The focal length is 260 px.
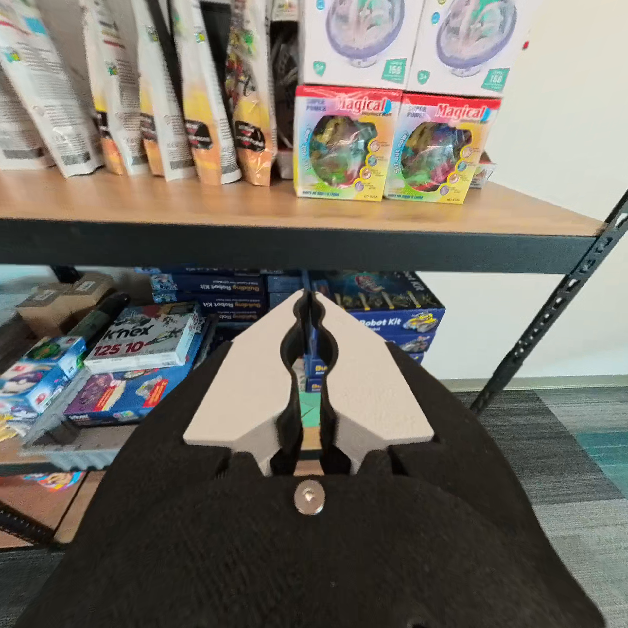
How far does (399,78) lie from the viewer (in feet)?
0.998

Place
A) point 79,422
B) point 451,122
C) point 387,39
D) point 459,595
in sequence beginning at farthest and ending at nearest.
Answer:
point 79,422, point 451,122, point 387,39, point 459,595

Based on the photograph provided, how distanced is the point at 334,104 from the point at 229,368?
1.150ft

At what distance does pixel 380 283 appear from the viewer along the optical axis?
496 mm

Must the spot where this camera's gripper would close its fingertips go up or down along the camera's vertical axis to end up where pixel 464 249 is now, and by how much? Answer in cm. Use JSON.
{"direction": "up", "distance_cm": 6.8}

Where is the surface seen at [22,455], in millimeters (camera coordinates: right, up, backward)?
(-527, -255, -476)

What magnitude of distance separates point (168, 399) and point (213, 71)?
426 millimetres

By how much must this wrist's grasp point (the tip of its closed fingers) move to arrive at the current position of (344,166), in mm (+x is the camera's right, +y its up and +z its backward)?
(42, 184, -199)

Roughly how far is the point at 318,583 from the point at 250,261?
30.9 centimetres

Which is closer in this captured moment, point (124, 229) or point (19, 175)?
point (124, 229)

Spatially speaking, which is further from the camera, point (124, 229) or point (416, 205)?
point (416, 205)

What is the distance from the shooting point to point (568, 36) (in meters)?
0.660

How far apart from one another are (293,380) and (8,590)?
5.004ft

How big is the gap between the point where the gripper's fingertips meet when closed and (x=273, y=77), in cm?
49.0

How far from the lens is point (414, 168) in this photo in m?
0.364

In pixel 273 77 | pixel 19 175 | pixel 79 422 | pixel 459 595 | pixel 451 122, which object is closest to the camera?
pixel 459 595

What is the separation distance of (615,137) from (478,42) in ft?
3.065

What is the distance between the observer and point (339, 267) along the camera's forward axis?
0.334m

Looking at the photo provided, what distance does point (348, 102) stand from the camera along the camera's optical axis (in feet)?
1.015

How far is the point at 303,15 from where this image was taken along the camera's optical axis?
0.273 m

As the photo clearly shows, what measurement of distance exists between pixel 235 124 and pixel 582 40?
93.4cm

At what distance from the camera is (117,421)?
58.8 centimetres

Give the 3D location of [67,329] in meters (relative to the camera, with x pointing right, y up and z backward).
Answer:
(-0.768, -0.047, -0.821)

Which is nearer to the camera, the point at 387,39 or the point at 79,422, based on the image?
the point at 387,39

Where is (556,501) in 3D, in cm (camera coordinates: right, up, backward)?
(106.0, -82.0, -115.2)

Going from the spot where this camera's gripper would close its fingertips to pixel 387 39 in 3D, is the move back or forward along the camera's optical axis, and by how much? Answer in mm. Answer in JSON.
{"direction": "forward", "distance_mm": 129}

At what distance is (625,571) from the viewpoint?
98.2cm
